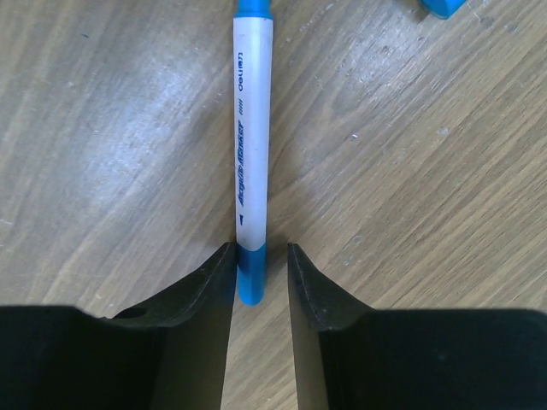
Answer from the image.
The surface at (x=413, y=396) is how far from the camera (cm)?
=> 2.9
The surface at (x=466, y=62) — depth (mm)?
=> 127
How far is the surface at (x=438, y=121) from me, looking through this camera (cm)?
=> 13.6
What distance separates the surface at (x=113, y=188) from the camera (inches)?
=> 5.3
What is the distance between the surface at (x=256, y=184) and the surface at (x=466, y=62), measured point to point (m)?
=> 0.093
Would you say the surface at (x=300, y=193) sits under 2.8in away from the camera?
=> no
